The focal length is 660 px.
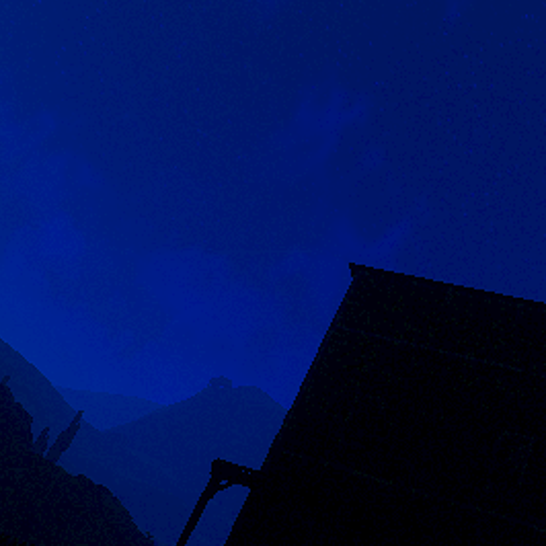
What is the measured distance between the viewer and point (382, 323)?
18.7m

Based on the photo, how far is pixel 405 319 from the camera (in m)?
18.6

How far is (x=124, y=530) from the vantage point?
35353 mm

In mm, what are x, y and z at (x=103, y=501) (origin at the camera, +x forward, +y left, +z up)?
(36823, 8695, -12491)

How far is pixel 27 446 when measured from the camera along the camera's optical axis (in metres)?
40.1

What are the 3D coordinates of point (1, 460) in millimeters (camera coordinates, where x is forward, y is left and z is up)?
(32347, 11889, -8768)

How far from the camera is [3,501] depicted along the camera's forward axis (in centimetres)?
2972

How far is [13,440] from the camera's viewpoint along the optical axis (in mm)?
39204

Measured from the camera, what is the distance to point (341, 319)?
1922 centimetres

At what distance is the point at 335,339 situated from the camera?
61.8 feet

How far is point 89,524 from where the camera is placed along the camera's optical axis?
1254 inches
